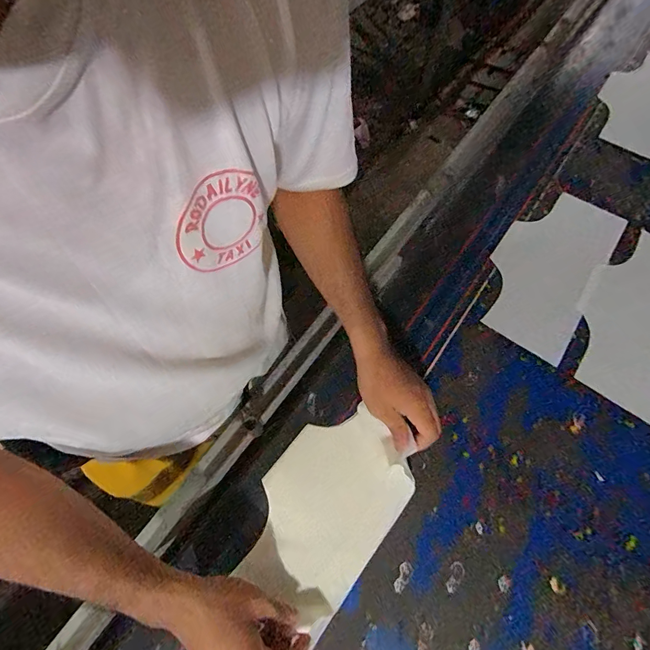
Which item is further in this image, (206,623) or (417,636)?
(417,636)

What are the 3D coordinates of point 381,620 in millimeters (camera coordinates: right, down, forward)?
(67, 349, 440)

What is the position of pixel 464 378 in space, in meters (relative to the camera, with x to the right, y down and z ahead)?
(0.211, 0.080, 0.563)

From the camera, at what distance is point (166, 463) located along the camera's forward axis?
1.913 ft

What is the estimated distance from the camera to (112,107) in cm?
17.4

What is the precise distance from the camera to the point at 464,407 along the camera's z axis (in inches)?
21.37

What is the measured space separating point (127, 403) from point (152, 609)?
20.1cm

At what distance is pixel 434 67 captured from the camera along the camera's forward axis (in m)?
1.735

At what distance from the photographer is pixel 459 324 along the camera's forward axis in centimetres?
59.5

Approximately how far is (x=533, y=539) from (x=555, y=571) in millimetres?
39

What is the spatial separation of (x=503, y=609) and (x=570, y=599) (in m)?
0.083

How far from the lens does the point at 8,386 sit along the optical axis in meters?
0.227

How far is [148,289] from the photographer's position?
25.3 centimetres

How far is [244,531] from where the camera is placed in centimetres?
48.0

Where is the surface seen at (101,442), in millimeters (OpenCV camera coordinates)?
(-197, 103, 328)

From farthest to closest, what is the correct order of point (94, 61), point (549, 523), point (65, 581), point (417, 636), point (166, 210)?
1. point (549, 523)
2. point (417, 636)
3. point (65, 581)
4. point (166, 210)
5. point (94, 61)

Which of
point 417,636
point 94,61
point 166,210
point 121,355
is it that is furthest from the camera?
point 417,636

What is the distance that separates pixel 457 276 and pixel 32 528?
627 mm

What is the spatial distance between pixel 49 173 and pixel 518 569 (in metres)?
0.595

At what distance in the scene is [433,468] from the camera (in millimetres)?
507

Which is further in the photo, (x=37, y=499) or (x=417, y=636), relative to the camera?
(x=417, y=636)

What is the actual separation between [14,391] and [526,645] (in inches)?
22.51

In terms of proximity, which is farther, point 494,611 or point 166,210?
point 494,611
